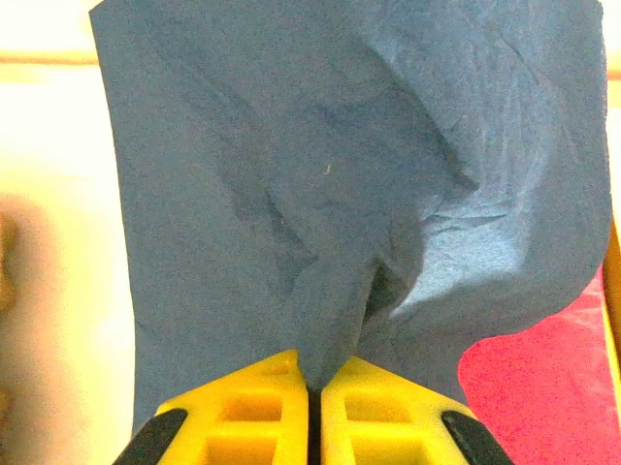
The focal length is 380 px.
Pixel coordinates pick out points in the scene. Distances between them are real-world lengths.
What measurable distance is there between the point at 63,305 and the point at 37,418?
0.226 ft

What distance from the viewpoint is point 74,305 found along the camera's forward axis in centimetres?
24.4

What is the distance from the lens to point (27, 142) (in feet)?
0.889

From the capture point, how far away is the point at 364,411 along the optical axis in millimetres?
72

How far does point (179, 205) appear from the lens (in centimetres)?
11.7

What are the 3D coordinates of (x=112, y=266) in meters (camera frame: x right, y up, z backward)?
(-0.128, -0.022, -0.247)

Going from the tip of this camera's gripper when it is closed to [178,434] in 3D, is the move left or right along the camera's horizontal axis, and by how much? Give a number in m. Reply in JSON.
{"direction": "left", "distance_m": 0.021}

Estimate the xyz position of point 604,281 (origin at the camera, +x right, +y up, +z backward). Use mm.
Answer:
(130, -22, -166)

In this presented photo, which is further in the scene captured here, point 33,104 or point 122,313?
point 33,104

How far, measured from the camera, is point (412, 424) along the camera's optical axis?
2.37 inches

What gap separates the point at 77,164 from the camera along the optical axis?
0.264 m

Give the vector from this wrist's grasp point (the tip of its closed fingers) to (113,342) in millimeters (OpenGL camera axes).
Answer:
(-124, -35, -143)

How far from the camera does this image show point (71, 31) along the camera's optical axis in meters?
0.269

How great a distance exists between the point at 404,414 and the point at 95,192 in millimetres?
258

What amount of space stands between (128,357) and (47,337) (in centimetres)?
5.7

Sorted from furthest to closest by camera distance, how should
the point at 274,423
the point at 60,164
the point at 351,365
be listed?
the point at 60,164
the point at 351,365
the point at 274,423

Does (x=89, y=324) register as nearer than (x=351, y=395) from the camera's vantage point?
No

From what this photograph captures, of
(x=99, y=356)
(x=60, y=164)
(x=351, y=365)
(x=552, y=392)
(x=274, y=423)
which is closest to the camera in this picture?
(x=274, y=423)

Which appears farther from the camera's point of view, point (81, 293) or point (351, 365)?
point (81, 293)

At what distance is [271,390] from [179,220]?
0.065 m

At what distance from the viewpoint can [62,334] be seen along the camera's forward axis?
0.241 m

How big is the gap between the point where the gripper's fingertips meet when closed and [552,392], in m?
0.119

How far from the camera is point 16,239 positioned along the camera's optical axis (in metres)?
0.256

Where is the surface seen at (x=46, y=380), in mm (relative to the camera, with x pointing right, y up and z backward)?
(-164, -93, -236)

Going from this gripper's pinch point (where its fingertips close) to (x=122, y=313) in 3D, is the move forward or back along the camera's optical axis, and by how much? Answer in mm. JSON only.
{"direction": "forward", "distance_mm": 146}

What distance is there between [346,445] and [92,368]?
23.4 cm

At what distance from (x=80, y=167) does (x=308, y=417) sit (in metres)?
0.266
